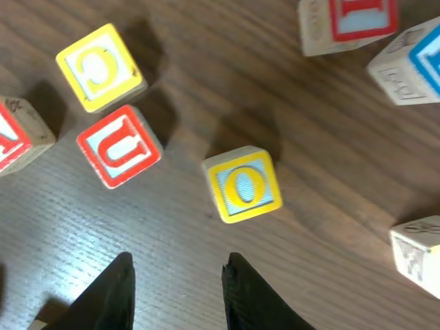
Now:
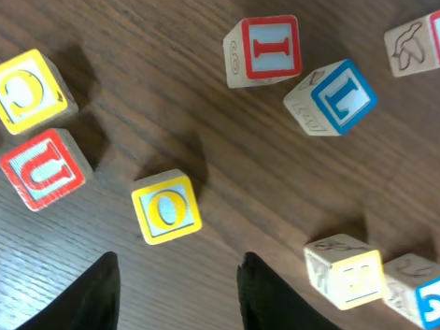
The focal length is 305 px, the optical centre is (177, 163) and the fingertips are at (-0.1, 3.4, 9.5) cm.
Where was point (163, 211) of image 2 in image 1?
[241, 188]
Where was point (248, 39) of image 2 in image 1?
out of view
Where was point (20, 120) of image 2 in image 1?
[95, 97]
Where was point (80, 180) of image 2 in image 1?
[156, 157]
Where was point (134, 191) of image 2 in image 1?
[209, 168]
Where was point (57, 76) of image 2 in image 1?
[129, 51]
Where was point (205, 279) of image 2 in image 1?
[279, 261]
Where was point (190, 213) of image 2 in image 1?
[269, 190]
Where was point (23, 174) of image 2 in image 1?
[100, 151]
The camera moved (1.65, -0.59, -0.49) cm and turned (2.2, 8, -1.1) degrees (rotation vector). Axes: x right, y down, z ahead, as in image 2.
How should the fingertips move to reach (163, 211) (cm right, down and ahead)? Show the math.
In image 1: (241, 188)
Lens distortion: small
Corrected for the turn = (241, 188) rotated by (-2.2, -8, 1.1) degrees = (197, 200)
Shift in x = 197 - 163 = 34 px
Pixels from centre = 197 - 177 = 20 px
Depth = (focal length * move right - pixels from centre * move ahead) / shift = (305 * 1.65 - 20 * (-0.49)) / 34 = (503.25 - (-9.8)) / 34 = 513.05 / 34 = 15.1 cm
Right of the camera = (x - centre x) * depth / focal length = (163 - 177) * 15.1 / 305 = -0.7 cm
Down from the camera = (y - centre y) * depth / focal length = (211 - 163) * 15.1 / 305 = 2.4 cm
From the fingertips = (right, down, depth) - fingertips = (-0.7, 2.4, 15.1) - (-0.1, 3.4, 9.5) = (-0.6, -1.0, 5.6) cm
Would closing now pinch that exact spot? no
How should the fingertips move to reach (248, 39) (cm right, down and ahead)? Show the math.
In image 1: out of view, so can't triangulate
Depth ≈ 15.0 cm
Right of the camera = (x - centre x) * depth / focal length = (248 - 177) * 15.0 / 305 = 3.5 cm
Down from the camera = (y - centre y) * depth / focal length = (39 - 163) * 15.0 / 305 = -6.1 cm
From the fingertips = (right, down, depth) - fingertips = (3.5, -6.1, 15.0) - (-0.1, 3.4, 9.5) = (3.6, -9.5, 5.5) cm
Would closing now pinch that exact spot? no
